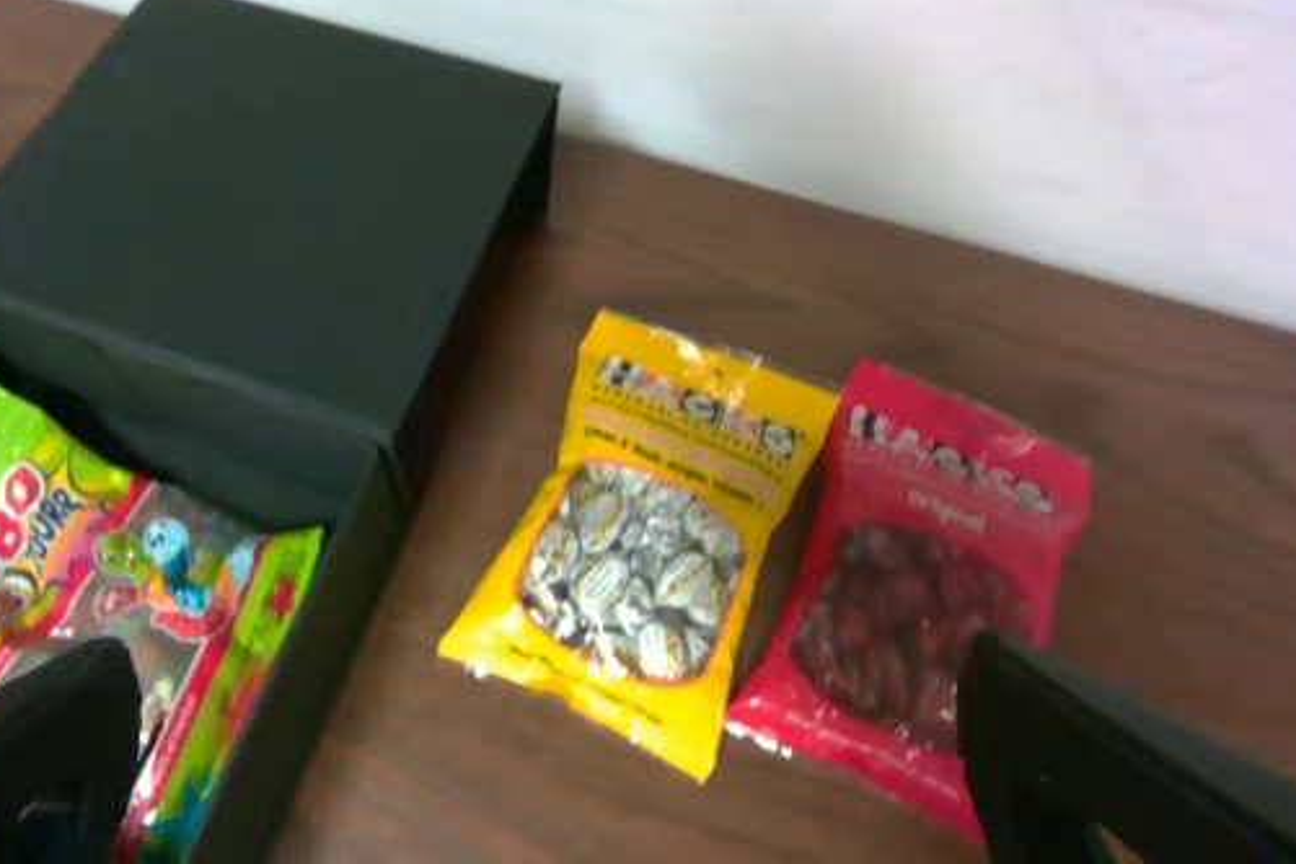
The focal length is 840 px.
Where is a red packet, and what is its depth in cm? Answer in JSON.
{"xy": [953, 503], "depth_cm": 34.0}
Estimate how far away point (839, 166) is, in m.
0.448
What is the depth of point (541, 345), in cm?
40.2
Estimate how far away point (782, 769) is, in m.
0.323
